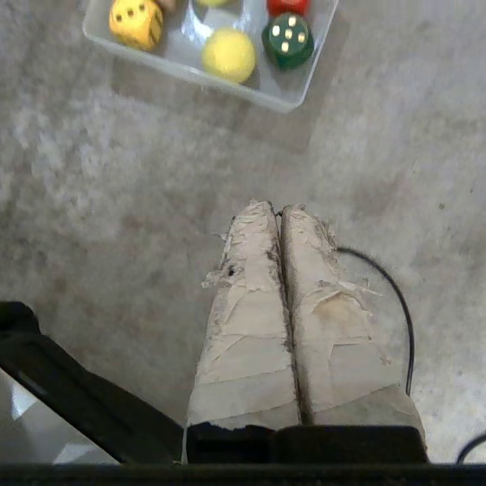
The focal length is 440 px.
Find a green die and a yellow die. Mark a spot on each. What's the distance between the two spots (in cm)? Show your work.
Green die: at (287, 40), depth ≈ 49.5 cm
Yellow die: at (136, 22), depth ≈ 50.3 cm
Gap in the image plane ≈ 17.7 cm
Depth gap = 50.3 − 49.5 = 0.8 cm
Distance = √(gap in the image plane² + depth gap²) = √(17.7² + 0.8²) = 17.7 cm
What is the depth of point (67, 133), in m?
0.567
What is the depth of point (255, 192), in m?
0.559
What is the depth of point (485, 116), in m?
0.541
